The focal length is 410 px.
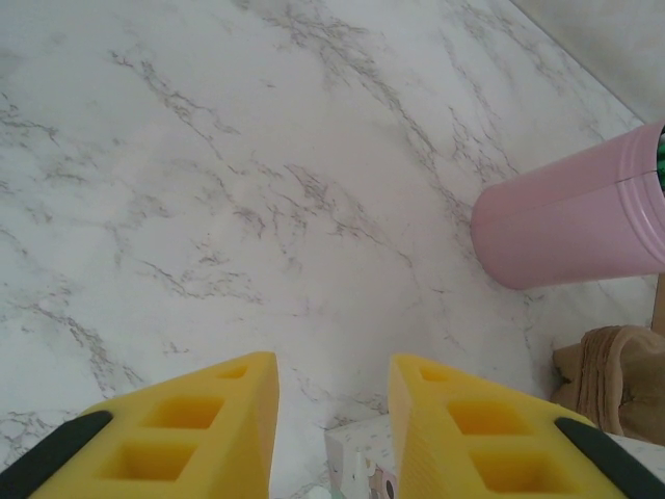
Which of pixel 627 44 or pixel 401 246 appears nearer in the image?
pixel 401 246

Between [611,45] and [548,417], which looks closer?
[548,417]

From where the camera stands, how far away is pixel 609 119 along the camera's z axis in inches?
19.70

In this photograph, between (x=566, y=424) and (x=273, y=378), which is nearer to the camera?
(x=566, y=424)

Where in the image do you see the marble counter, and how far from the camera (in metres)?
(208,156), 0.289 metres

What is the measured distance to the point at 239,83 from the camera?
30.8 centimetres

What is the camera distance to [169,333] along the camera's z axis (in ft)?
0.850

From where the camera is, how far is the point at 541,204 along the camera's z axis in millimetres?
310

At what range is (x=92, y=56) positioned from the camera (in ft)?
0.882

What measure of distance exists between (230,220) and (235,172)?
0.121 ft

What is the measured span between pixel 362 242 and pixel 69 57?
0.240 m

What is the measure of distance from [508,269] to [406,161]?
0.131 meters

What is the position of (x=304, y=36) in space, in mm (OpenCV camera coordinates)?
(-22, -178, 339)

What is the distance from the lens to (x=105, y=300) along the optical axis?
248 mm

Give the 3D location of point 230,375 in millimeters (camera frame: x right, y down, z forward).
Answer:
(-20, 25, 79)

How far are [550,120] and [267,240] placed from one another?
1.183 feet

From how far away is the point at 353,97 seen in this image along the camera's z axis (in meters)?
0.349

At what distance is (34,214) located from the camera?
24.0 centimetres
